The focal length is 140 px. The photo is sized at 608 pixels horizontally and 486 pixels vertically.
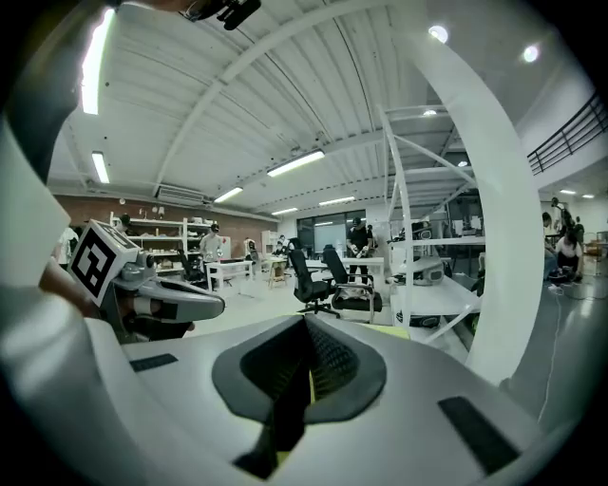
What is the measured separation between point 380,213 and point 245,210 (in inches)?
203.03

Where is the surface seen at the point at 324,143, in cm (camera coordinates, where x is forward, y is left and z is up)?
(231.6, -35.7, 184.5)

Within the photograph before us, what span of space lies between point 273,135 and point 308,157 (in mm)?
699

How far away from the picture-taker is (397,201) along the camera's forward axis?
1.200 metres

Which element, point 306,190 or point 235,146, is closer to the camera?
point 235,146

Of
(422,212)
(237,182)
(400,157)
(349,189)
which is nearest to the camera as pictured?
(400,157)

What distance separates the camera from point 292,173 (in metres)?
3.382

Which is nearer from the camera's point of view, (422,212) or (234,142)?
(422,212)

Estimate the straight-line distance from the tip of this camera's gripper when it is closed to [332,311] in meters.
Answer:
2.065

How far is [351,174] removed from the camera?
3.513 meters

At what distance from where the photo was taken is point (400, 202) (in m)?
1.247

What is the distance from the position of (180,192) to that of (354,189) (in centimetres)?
507.9

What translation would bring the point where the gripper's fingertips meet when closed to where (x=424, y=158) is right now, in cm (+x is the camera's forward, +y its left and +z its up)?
(96.1, -120.2, 91.9)

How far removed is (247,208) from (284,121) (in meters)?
4.151

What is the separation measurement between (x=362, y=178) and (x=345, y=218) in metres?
1.773

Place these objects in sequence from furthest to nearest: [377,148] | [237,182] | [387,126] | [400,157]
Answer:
[237,182] → [377,148] → [400,157] → [387,126]

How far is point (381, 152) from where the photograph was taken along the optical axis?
2491 millimetres

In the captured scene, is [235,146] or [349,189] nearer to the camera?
[235,146]

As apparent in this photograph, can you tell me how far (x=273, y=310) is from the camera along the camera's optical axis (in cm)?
236.6

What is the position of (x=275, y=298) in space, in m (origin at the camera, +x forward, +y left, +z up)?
(2.956, 0.645, -1.174)

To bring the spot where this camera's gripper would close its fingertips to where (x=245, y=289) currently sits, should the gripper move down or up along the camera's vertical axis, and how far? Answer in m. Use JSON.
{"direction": "down", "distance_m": 1.128}

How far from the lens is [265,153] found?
8.127 ft

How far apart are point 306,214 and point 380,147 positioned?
132.54 inches

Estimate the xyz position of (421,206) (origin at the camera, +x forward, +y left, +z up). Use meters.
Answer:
(1.354, -1.328, 0.432)

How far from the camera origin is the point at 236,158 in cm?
248.9

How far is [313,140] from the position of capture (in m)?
2.230

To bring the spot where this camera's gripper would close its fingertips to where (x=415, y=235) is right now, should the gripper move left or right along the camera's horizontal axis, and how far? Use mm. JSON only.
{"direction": "right", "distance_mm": 1345}
